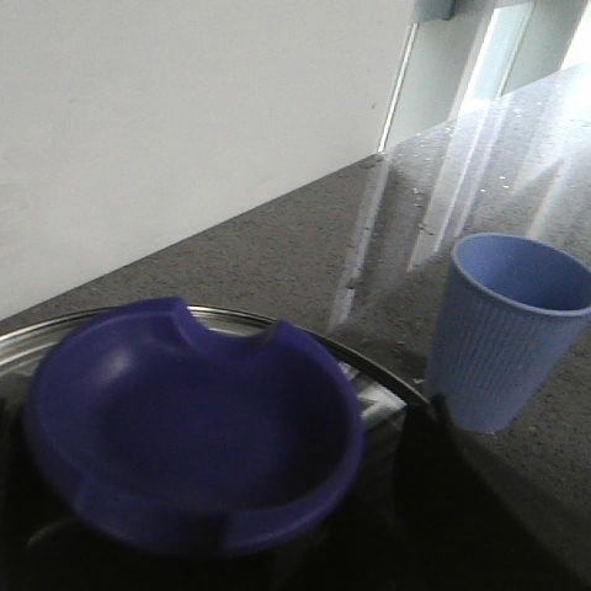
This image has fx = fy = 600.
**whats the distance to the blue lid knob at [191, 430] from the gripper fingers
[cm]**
I'd put it at 0.8 centimeters.

